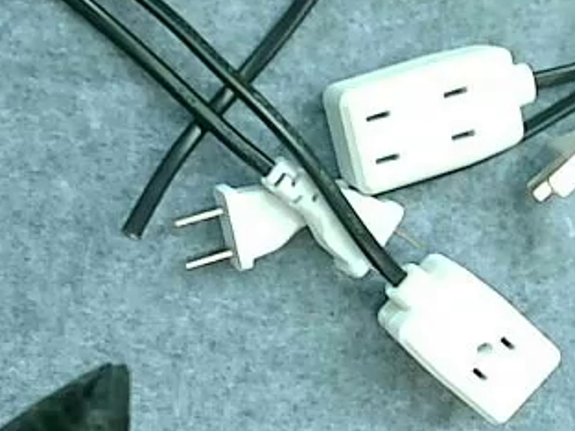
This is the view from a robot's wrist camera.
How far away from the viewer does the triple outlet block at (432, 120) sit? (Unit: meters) 0.230m
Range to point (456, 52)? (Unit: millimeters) 238mm
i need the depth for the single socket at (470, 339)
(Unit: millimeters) 242mm
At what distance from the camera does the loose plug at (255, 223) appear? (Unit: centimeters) 23.6cm
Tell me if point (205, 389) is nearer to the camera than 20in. Yep
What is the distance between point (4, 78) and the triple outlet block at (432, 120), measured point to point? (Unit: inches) 4.6in
